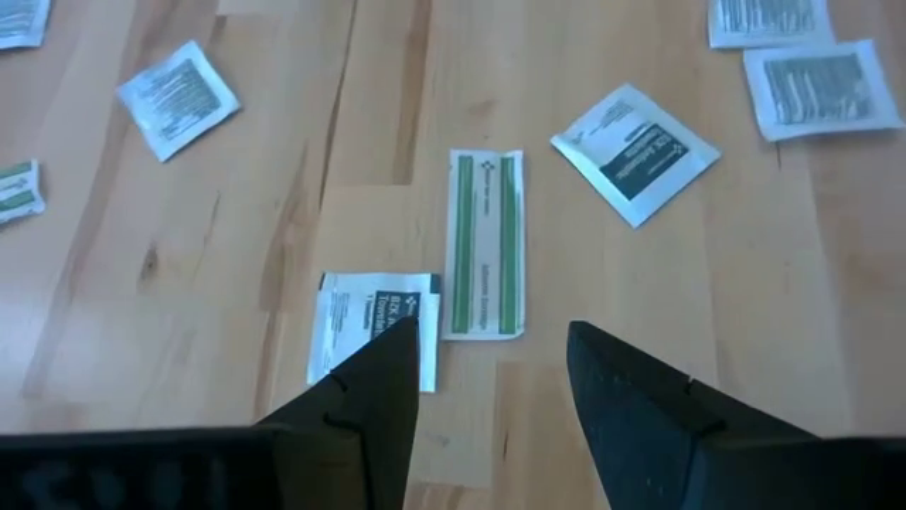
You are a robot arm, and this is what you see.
Between the green-and-white strip near (486, 231) and the square packet near (818, 89), the one farther from the gripper's fingertips is the square packet.
The green strip near (463, 200) and the white packet near (640, 156) differ in distance from the gripper's fingertips, and the closer object is the green strip.
